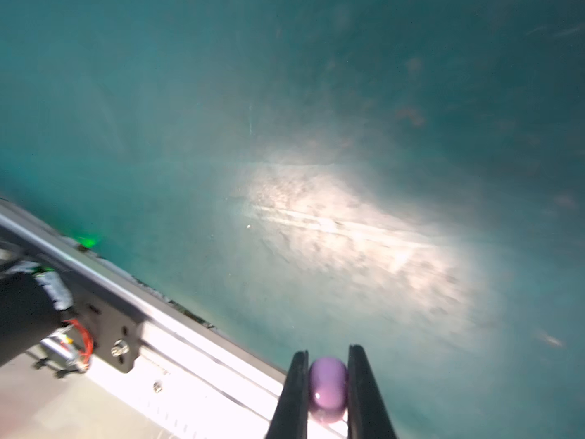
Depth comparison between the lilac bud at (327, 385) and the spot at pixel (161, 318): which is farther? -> the spot at pixel (161, 318)
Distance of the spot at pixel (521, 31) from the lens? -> about 11.4 cm
